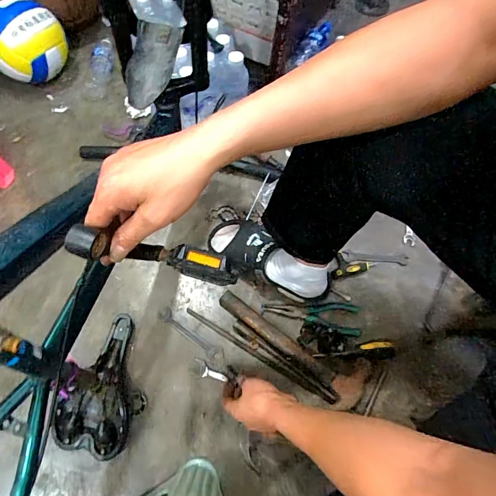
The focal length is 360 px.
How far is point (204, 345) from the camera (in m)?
0.732
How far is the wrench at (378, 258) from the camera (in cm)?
80.6
